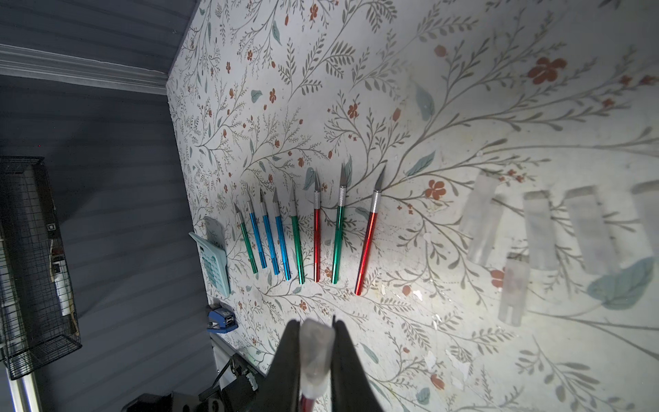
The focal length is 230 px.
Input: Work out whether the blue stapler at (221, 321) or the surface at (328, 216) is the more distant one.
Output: the blue stapler at (221, 321)
